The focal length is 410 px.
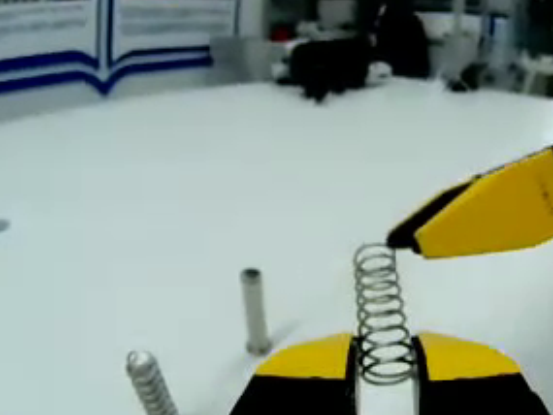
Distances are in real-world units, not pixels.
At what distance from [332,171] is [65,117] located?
70.2cm

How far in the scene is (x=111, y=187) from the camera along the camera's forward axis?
0.503 meters

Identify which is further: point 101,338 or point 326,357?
point 101,338

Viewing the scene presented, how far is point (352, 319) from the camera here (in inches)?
10.98

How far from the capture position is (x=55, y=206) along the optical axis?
0.441m

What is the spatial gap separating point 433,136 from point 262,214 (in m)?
0.450

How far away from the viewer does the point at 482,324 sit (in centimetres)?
25.6

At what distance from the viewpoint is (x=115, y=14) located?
1.984 m

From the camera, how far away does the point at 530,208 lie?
0.356ft

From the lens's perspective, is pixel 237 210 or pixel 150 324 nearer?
pixel 150 324

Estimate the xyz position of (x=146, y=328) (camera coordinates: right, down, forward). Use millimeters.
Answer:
(-93, 85, 270)

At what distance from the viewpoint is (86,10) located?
1.848 m

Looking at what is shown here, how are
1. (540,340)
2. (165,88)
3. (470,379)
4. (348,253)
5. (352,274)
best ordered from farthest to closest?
(165,88)
(348,253)
(352,274)
(540,340)
(470,379)

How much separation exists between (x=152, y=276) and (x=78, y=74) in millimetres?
2050

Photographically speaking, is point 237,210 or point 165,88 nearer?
point 237,210

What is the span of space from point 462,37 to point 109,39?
1960 mm

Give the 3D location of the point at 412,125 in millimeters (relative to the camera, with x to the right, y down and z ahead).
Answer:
(287, -174, 824)

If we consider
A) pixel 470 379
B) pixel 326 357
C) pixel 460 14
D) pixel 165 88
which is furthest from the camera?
pixel 165 88

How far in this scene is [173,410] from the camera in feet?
0.606

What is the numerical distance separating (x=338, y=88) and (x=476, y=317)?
104.1cm

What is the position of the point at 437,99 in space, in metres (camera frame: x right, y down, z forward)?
(0.477, -0.319, 1.129)

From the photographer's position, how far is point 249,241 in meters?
0.384

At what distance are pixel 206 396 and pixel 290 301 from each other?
10.5 cm
